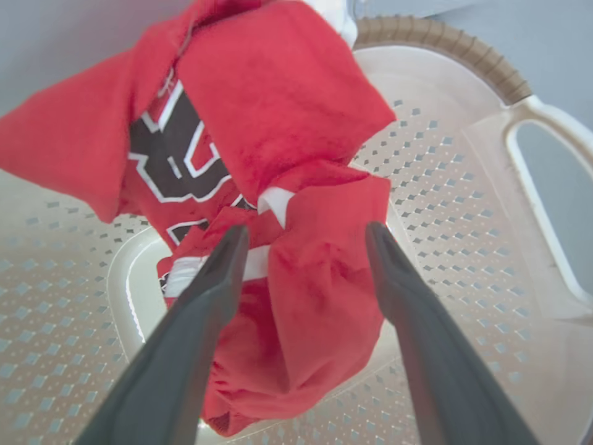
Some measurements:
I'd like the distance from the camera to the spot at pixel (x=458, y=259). Depth: 9.4 in.
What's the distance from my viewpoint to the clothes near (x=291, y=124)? Estimated at 5.8 in.
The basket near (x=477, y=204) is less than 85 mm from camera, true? No
